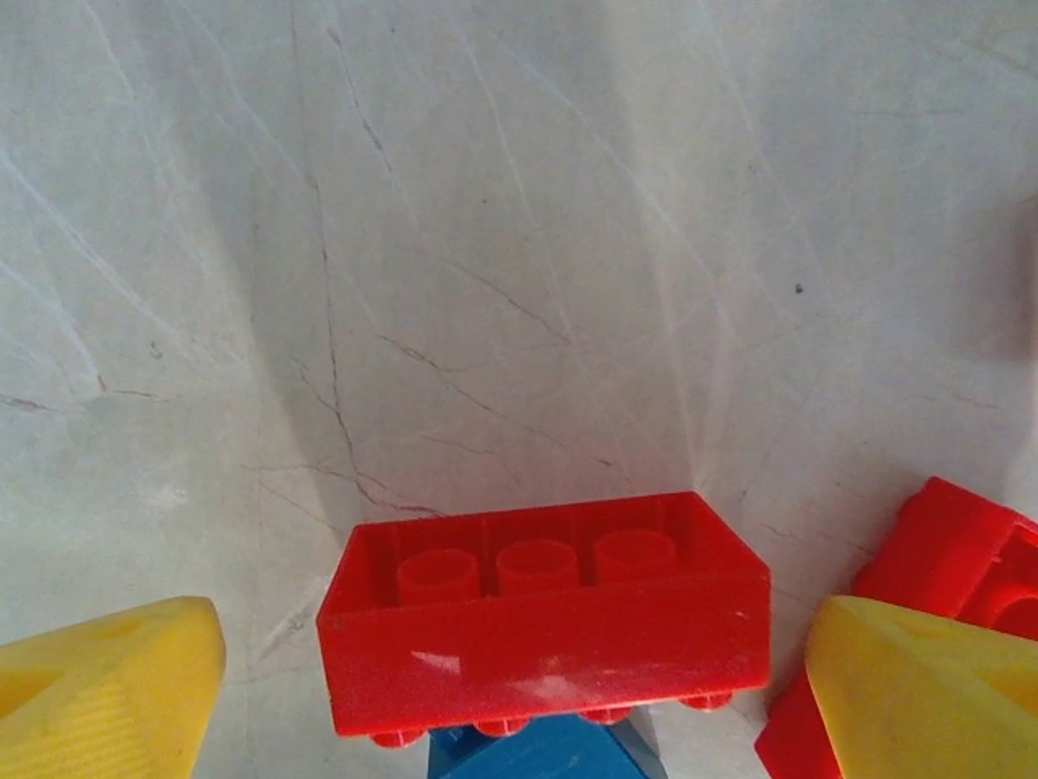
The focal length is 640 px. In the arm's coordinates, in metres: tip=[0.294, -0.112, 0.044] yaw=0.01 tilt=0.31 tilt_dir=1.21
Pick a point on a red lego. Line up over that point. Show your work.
Red lego: pixel (544, 617)
Going straight down, the gripper lands at: (515, 632)
Error right in the picture ≈ 0.004 m
Error up in the picture ≈ 0.005 m
Picture right, in the arm's axes = (cos(yaw), sin(yaw)) = (cos(0.01), sin(0.01)) = (1.000, 0.010)
Picture up, in the arm's axes = (-sin(yaw), cos(yaw)) = (-0.010, 1.000)
Move = error right × picture right + error up × picture up = 0.004 × (1.000, 0.010) + 0.005 × (-0.010, 1.000) = (0.004, 0.005) m
New position = tip + move = (0.294, -0.112) + (0.004, 0.005) = (0.298, -0.107) m
Length of the move = √(0.004² + 0.005²) = 0.006 m
Lined up to begin with (within 0.02 m)? 0.006 < 0.02, so yes
